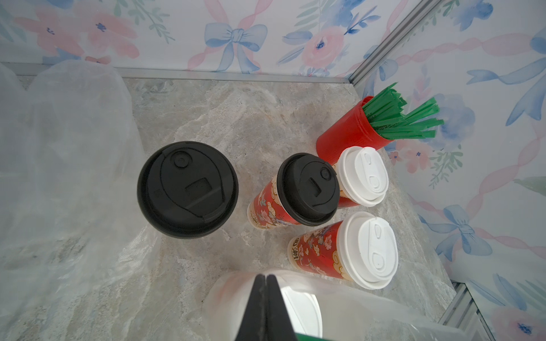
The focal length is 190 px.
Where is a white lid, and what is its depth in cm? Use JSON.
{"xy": [366, 243], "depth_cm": 22.9}
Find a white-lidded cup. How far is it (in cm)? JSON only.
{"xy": [363, 176], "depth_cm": 27.0}
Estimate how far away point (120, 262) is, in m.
0.268
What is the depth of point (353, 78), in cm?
72.2
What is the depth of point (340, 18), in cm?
47.5
